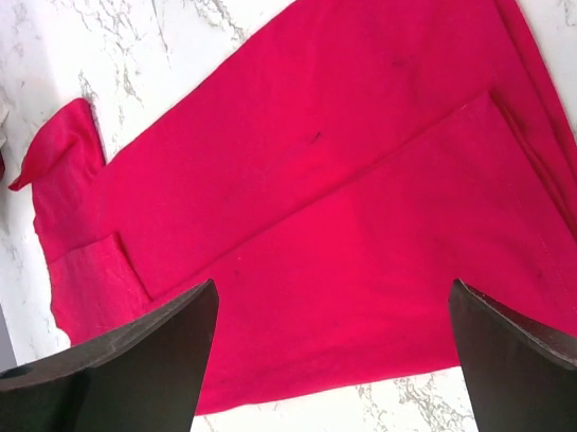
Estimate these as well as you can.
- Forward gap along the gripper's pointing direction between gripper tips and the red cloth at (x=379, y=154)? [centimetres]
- 14.7 centimetres
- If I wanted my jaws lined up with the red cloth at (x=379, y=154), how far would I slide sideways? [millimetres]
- right: 32 millimetres
